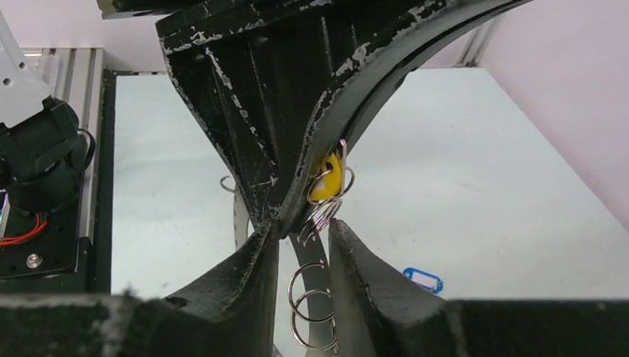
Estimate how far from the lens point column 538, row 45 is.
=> Around 73 cm.
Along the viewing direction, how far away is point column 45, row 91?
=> Around 35 cm.
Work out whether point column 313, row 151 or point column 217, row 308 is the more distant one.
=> Point column 313, row 151.
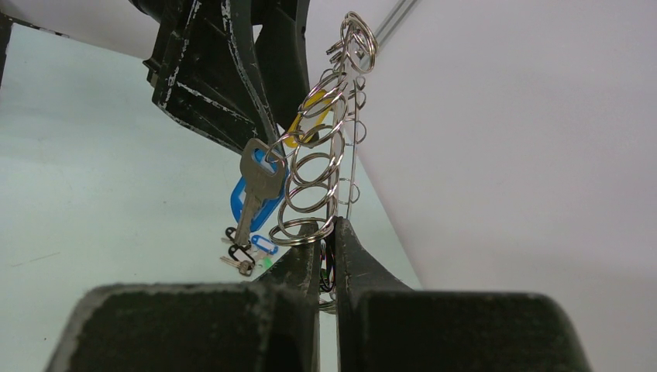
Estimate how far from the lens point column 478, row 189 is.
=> Around 66 cm.
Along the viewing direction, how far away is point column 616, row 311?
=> Around 49 cm.
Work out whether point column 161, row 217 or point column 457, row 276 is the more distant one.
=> Point column 457, row 276.
